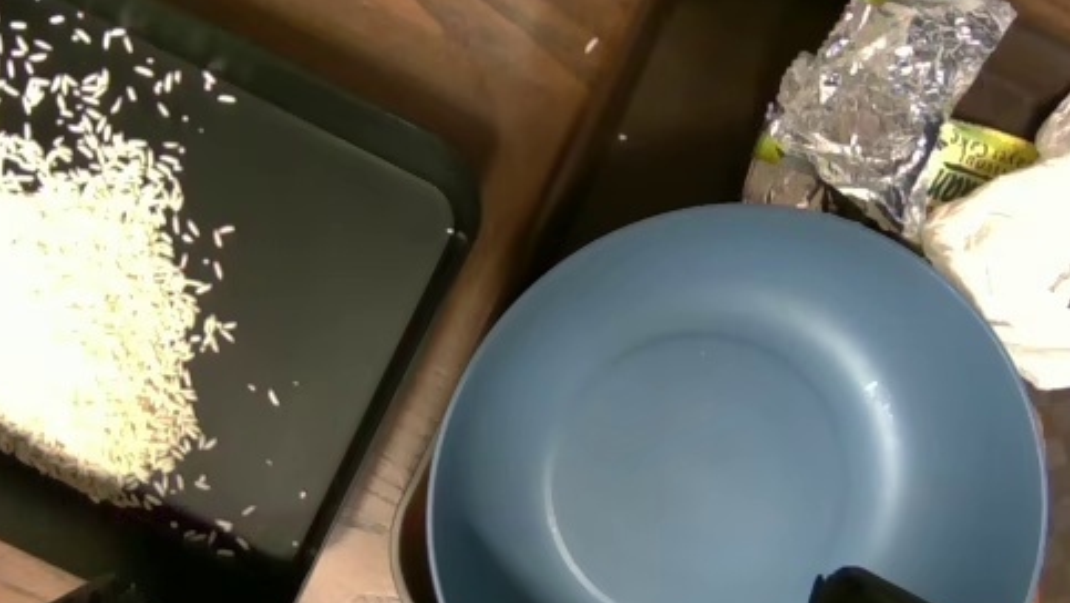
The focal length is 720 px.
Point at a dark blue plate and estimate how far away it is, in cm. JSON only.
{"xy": [734, 466], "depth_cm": 27.8}
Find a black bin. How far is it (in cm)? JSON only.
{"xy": [404, 200], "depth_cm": 27.1}
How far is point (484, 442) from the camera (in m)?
0.25
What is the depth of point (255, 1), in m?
0.27
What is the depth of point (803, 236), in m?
0.23
